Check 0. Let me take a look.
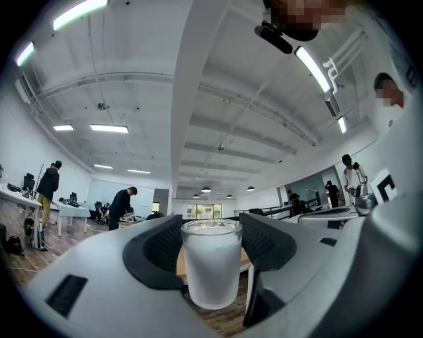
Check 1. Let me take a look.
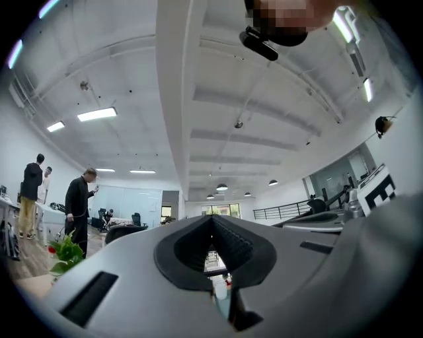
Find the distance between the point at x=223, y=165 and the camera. ~5.79 metres.
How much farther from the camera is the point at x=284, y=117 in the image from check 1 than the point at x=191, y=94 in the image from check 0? 1.89 metres.
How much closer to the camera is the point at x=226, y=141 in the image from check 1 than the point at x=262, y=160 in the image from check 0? 1.83 metres.
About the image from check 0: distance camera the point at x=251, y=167 ~6.94 metres.
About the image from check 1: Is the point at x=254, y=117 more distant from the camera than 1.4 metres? Yep.
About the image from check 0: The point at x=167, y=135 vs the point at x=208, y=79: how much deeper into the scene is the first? ~1.95 metres.
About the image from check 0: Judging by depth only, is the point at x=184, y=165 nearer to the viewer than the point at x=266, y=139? Nope.
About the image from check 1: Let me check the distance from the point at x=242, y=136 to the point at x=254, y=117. ~1.09 metres.
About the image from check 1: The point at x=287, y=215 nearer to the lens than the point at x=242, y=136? Nope.
